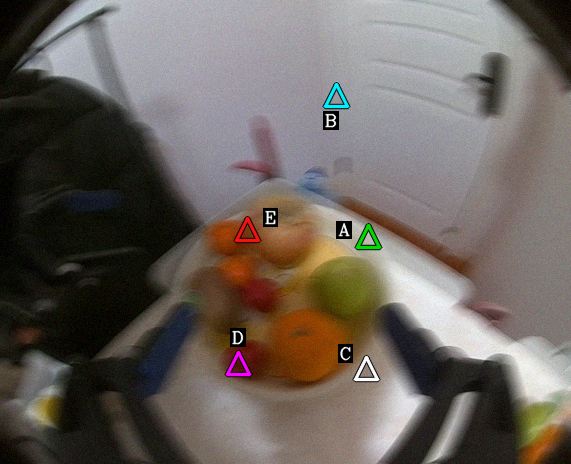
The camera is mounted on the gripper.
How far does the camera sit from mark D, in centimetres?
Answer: Around 14.6 centimeters.
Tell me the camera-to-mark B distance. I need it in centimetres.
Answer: Around 90.0 centimeters.
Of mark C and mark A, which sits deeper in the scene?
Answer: Mark A.
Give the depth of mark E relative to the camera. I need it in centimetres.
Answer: Around 19.8 centimeters.
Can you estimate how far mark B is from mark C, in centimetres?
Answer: Around 114.1 centimeters.
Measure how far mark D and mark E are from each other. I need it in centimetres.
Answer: Around 11.6 centimeters.
